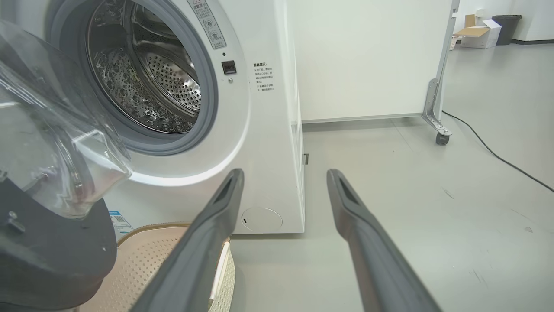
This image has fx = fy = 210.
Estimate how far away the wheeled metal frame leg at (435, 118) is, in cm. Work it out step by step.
Real span ≈ 23.2 cm
Edge pixels: (428, 89), (441, 144)
Apparent span = √((441 - 428)² + (144 - 89)²) = 57 px
Depth = focal length · real span / apparent span = 210 · 23.2 / 57 = 85.5 cm
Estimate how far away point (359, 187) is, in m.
0.692
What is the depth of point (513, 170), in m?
0.651
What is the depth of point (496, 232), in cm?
49.4
